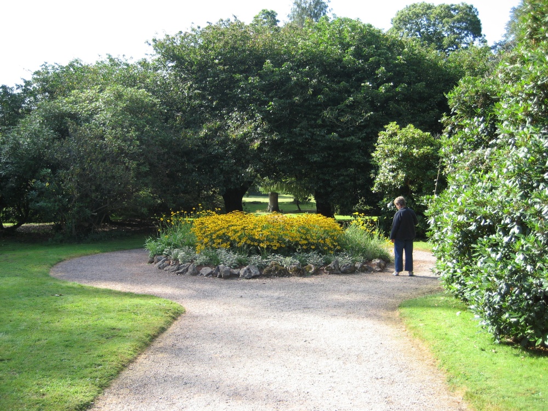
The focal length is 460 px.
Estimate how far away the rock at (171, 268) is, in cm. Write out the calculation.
Endpoints: (163, 268), (179, 266)
Real size: about 35.1 cm
Size in pixels = sqrt((179 - 163)^2 + (268 - 266)^2) = 16 px
Distance = focal length * real size / size in pixels = 460 * 35.1 / 16 = 1009.1 cm
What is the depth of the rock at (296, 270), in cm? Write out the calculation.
Endpoints: (287, 269), (303, 269)
Real size: about 35.1 cm
Size in pixels = 303 - 287 = 16 px
Distance = focal length * real size / size in pixels = 460 * 35.1 / 16 = 1009.1 cm
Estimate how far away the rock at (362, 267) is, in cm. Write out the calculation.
Endpoints: (354, 267), (371, 267)
Real size: about 36.0 cm
Size in pixels = 371 - 354 = 17 px
Distance = focal length * real size / size in pixels = 460 * 36.0 / 17 = 974.1 cm
